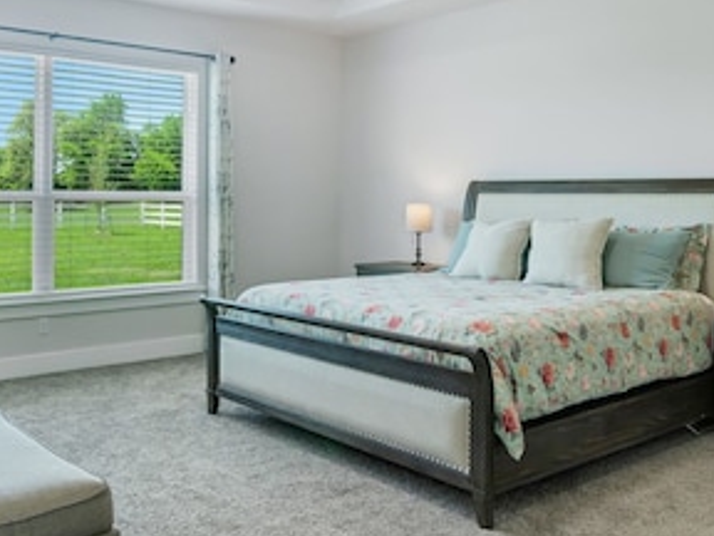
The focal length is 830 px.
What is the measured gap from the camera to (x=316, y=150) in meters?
7.19

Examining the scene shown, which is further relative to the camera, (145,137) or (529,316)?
(145,137)

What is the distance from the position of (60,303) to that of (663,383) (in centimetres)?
398

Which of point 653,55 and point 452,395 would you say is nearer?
point 452,395

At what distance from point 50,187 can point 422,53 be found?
3021 mm

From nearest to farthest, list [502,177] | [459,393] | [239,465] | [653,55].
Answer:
[459,393] → [239,465] → [653,55] → [502,177]

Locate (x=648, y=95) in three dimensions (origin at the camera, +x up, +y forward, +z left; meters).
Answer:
(1.08, 5.17, -1.80)

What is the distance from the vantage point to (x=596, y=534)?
3.18 m

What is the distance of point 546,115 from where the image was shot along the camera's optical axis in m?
5.74

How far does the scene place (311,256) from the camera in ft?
23.8

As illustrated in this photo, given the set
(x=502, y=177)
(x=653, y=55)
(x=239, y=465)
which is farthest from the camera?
(x=502, y=177)

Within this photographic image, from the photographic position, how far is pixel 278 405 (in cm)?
431

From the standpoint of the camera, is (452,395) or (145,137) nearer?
(452,395)

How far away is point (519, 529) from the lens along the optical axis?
3.22 meters

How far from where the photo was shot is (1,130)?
18.2 ft

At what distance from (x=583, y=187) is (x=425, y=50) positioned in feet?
6.30

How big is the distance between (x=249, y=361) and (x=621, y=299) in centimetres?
194

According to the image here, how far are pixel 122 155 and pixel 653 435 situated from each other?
412 cm

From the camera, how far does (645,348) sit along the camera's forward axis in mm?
4018

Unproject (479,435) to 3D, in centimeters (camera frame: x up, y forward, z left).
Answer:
(-62, 322, -46)

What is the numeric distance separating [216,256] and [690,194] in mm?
3430

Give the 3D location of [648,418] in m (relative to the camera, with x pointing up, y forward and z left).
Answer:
(-0.70, 4.04, -1.36)

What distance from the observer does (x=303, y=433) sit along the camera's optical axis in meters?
4.42
